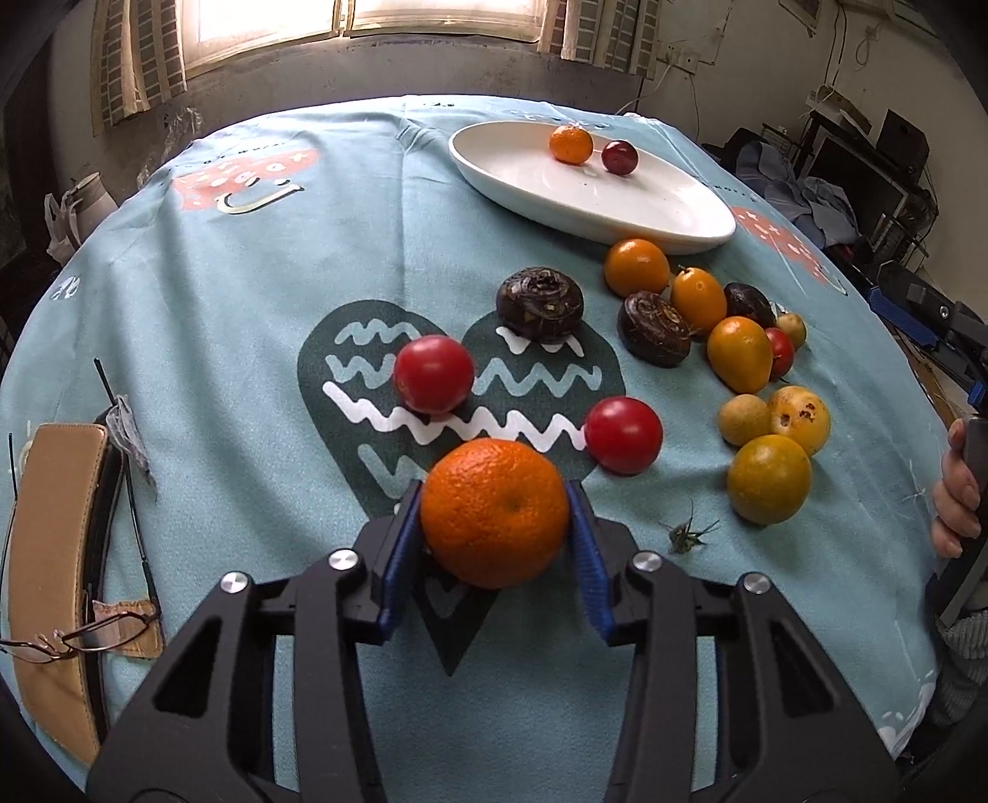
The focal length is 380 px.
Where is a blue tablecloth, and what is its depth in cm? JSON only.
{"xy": [247, 296], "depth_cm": 16.5}
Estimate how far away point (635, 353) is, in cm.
18.0
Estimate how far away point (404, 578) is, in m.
0.082
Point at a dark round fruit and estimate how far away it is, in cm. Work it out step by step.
Position in the image: (540, 304)
Endpoints: (502, 283), (579, 324)
Span in the image = √((579 - 502)² + (324 - 283)²) = 87 px
Physical span ≈ 4.2 cm
Depth = focal length × physical span / span in the image = 380 × 4.2 / 87 = 18.3 cm
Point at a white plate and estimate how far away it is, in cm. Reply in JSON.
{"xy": [593, 197], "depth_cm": 28.3}
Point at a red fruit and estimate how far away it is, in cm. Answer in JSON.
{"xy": [620, 156], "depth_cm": 31.9}
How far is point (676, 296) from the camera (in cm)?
19.0
